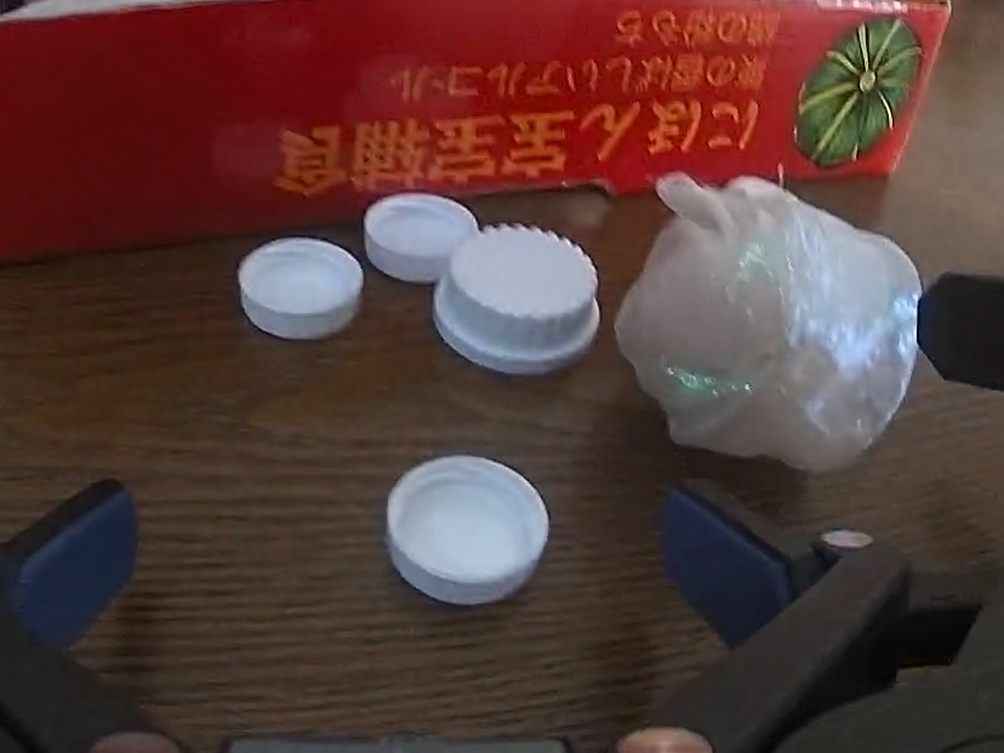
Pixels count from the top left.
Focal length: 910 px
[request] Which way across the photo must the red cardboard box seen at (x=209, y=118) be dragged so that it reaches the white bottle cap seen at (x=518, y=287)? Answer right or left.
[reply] right
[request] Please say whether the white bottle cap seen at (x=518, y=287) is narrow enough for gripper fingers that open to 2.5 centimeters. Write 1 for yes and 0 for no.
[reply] 0
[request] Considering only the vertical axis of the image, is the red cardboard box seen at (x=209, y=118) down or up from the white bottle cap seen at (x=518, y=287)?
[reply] up
